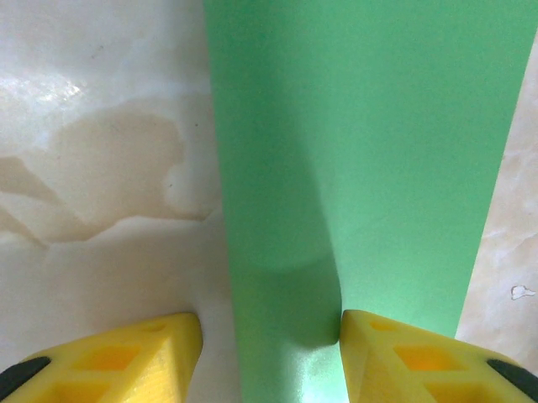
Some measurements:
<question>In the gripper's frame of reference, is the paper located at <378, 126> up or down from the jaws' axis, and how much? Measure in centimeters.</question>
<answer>up 5.3</answer>
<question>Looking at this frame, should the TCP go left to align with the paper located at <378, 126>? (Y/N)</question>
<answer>N.</answer>
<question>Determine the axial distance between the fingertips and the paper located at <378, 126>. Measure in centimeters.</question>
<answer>1.6</answer>
